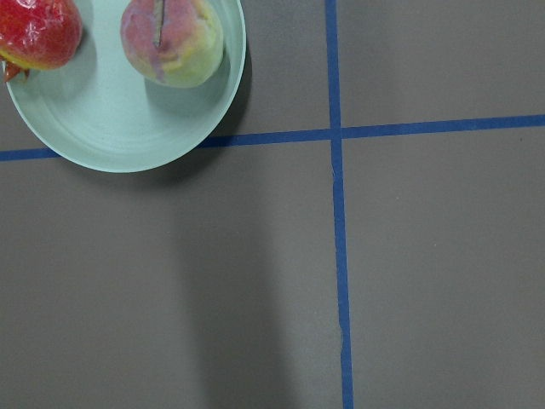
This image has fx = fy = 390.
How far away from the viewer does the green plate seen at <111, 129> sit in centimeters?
37.9
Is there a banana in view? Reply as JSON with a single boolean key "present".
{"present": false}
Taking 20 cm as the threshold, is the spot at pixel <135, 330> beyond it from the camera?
yes
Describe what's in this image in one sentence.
A pale green plate holding a red pomegranate-like fruit and a pink and yellow-green peach-like fruit sits on a grey surface marked with crossing blue lines.
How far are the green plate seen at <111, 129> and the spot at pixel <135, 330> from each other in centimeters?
20.1
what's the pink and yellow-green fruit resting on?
a pale green plate
